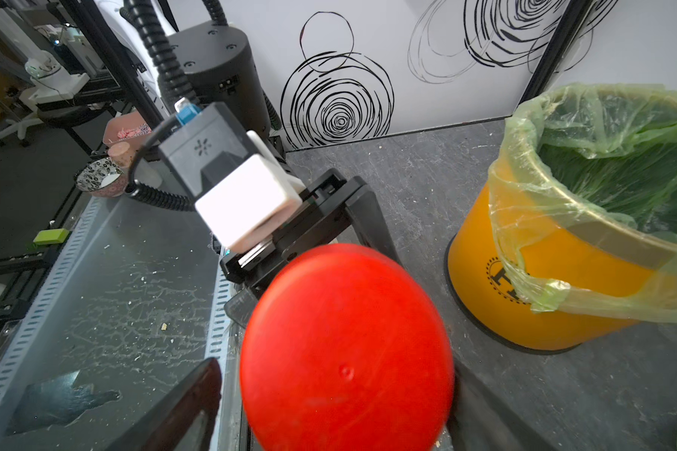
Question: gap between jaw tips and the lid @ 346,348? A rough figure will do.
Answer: Approximately 3 centimetres.

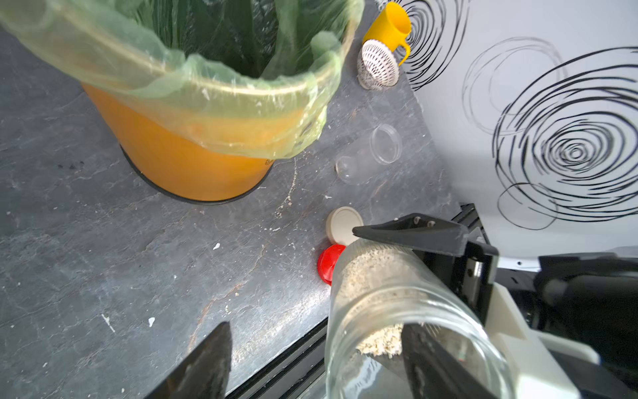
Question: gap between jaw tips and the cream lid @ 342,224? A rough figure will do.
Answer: Approximately 35 centimetres.

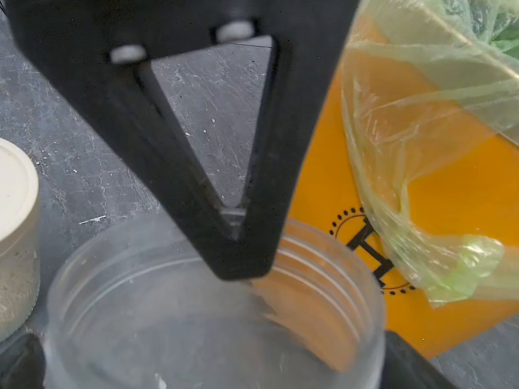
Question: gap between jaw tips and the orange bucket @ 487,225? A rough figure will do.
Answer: Approximately 18 centimetres.

